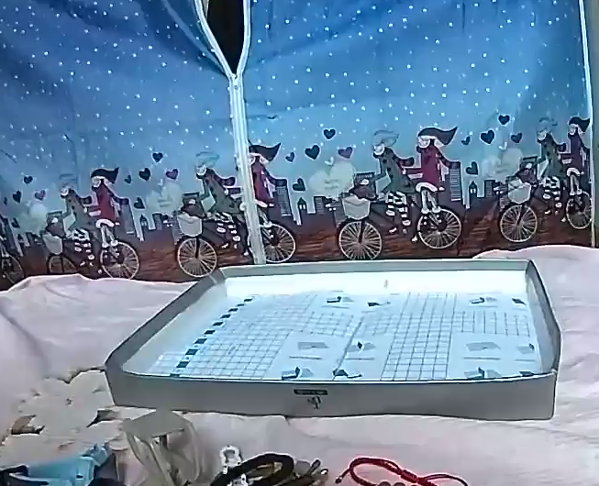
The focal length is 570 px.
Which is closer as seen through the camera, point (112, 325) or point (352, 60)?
point (112, 325)

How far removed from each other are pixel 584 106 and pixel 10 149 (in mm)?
1371

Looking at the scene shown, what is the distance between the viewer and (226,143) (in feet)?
3.921

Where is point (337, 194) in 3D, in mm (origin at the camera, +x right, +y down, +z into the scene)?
(78, -102, 1192)

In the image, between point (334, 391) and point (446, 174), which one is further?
point (446, 174)

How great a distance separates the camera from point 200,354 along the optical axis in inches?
19.83

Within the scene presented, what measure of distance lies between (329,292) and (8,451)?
0.365m

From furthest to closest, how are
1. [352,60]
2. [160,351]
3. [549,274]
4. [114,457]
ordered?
[352,60], [549,274], [160,351], [114,457]

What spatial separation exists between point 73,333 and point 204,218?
669mm

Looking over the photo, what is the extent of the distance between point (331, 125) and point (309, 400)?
2.835ft

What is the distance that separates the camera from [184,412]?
0.418 m

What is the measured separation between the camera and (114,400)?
1.438 ft

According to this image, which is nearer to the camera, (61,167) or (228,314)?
(228,314)

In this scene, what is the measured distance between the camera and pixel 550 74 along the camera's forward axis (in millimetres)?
1113

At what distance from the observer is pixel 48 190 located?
1277 millimetres

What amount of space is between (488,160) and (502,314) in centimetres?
72.5

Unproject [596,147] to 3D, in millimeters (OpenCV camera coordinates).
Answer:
(690, -247, 1192)

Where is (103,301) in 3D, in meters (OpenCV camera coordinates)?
(-0.249, 0.067, 0.682)

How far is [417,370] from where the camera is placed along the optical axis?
424mm

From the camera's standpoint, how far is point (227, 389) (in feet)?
1.290

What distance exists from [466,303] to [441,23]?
0.771 m

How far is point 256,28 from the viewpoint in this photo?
46.41 inches

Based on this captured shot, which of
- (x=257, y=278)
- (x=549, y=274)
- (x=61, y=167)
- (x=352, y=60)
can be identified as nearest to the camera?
(x=549, y=274)
